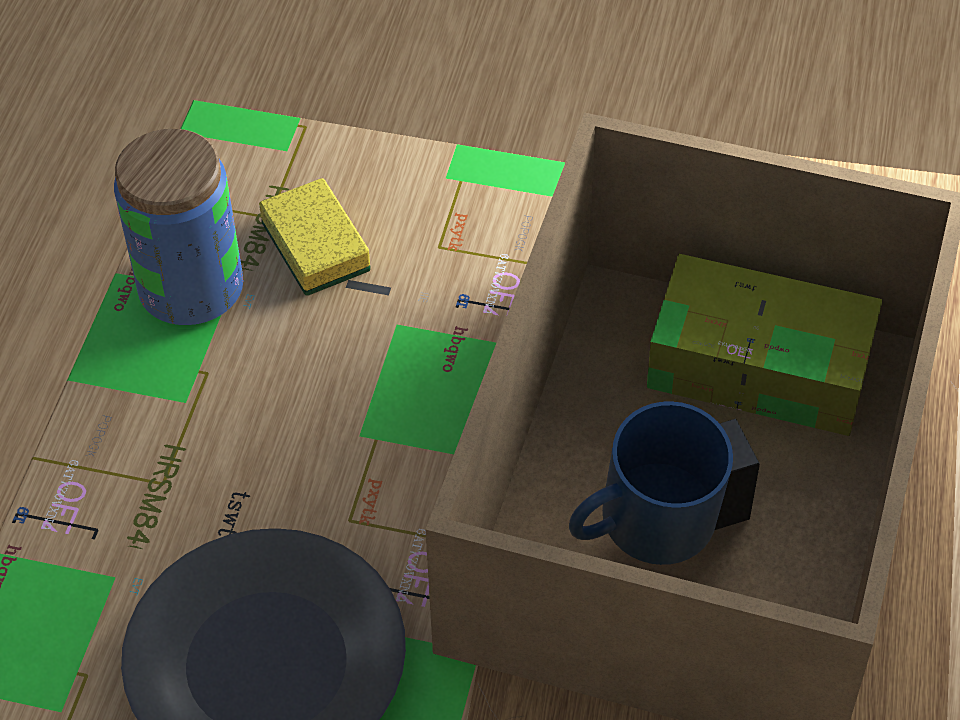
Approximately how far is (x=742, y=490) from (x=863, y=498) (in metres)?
0.112

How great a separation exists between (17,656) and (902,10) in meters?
2.144

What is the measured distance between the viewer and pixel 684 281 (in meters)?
1.586

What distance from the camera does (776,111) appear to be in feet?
10.036

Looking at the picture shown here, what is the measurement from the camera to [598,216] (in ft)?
5.351

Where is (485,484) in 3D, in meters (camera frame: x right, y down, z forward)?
(0.004, 0.090, 1.444)

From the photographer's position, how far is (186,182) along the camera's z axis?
1.544 metres

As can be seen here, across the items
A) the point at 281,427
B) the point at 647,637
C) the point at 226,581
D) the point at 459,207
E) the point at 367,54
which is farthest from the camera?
the point at 367,54

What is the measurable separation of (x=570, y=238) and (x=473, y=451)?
26.0 cm

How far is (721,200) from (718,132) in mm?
1488

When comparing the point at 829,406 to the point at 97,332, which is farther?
the point at 97,332

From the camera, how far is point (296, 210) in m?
1.690

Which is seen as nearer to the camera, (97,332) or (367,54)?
(97,332)

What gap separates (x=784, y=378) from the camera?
5.047 ft

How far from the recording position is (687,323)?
1562 millimetres

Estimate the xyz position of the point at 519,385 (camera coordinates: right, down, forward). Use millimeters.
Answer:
(29, 19, 1488)

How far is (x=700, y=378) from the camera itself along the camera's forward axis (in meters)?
1.572
